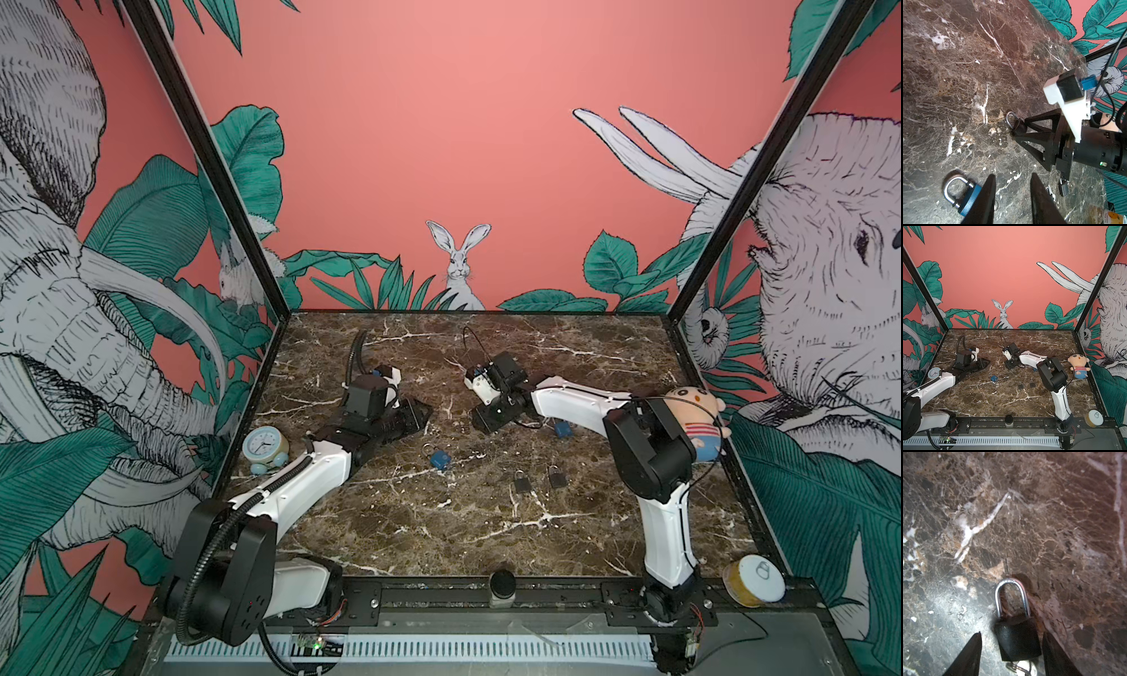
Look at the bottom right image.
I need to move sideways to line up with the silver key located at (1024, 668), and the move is 1.2 centimetres right.
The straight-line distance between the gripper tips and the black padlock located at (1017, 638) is 0.6 centimetres.
